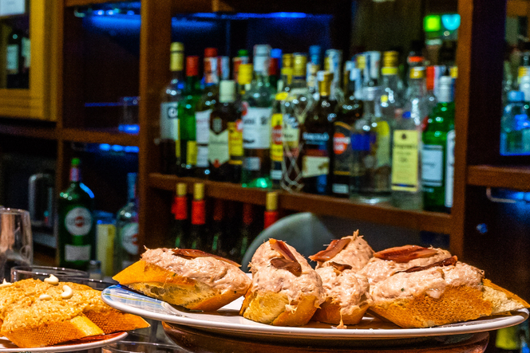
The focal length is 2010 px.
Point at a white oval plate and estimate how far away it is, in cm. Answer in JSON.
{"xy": [310, 331], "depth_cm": 120.4}
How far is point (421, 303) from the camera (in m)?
1.230
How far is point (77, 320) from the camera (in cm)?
138.0
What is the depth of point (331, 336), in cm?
120.6
